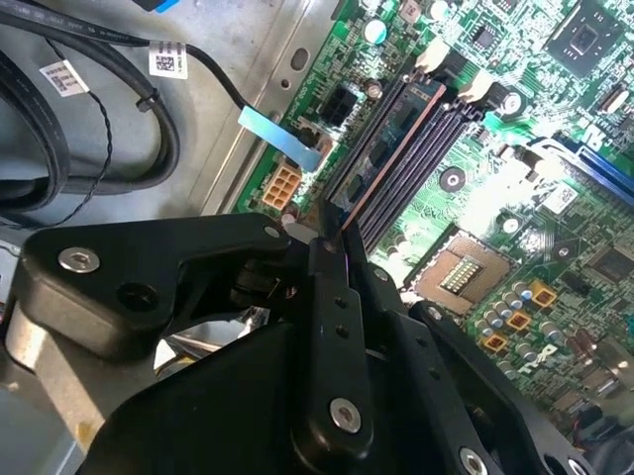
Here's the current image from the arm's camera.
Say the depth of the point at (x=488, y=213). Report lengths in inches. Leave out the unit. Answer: 7
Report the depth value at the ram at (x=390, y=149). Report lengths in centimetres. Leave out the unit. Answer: 17
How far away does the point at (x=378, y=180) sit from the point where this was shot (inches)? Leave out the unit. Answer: 7
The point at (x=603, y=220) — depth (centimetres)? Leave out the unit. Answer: 19
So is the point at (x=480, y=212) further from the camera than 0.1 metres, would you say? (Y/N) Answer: Y
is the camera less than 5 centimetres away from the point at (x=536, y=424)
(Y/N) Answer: N
